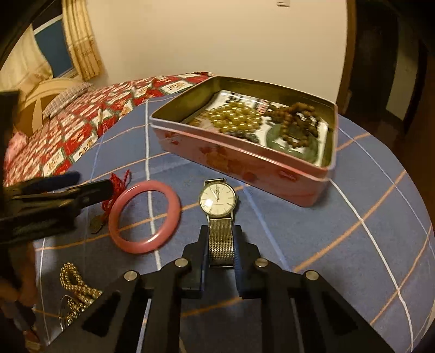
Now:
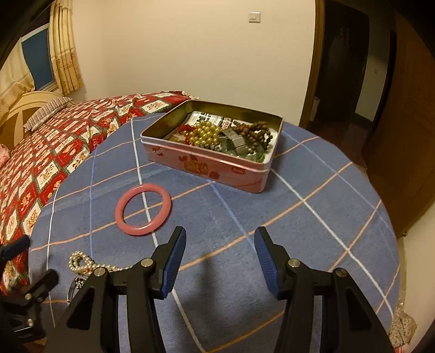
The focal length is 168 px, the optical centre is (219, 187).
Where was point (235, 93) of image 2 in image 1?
[266, 79]
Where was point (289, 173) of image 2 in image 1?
[346, 181]
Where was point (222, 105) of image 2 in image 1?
[258, 83]
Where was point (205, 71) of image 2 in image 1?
[233, 55]
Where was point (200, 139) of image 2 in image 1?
[230, 124]
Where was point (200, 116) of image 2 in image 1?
[230, 96]
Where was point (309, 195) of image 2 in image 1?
[367, 213]
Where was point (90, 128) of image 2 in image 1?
[103, 111]
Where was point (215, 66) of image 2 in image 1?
[244, 50]
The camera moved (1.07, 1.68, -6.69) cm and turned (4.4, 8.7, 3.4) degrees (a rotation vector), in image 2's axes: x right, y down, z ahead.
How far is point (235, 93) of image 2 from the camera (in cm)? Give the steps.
Match in image 1: (266, 79)
Lens distortion: too large to triangulate
Estimated depth ≈ 122.9 cm
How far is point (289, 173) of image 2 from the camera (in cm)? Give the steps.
Match in image 1: (346, 181)
Lens distortion: too large to triangulate
Estimated depth ≈ 23.2 cm
